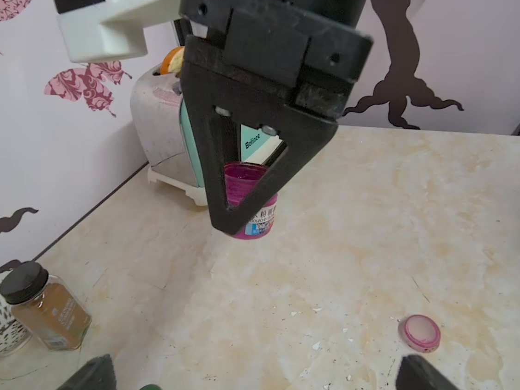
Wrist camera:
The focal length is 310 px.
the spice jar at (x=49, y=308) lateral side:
left
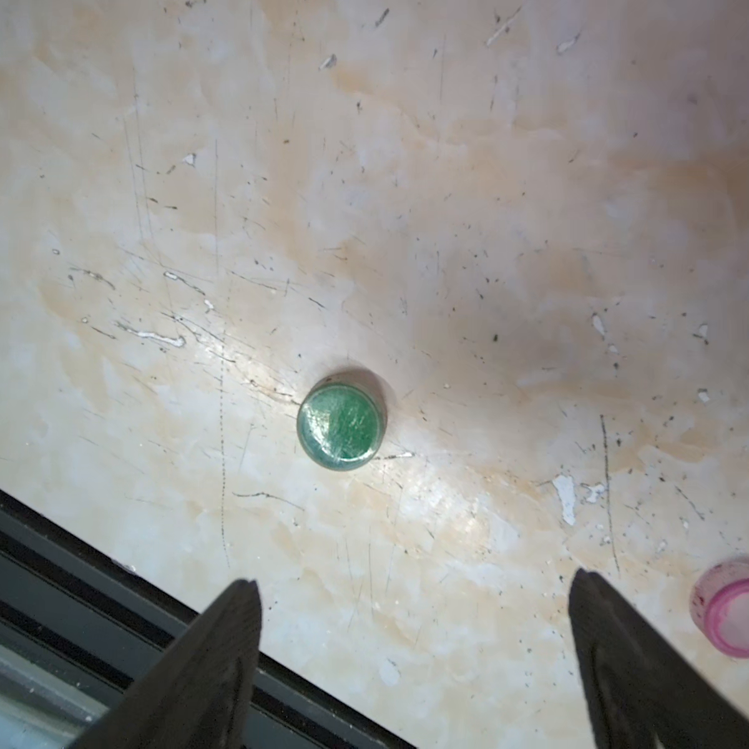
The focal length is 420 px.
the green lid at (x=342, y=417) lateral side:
left
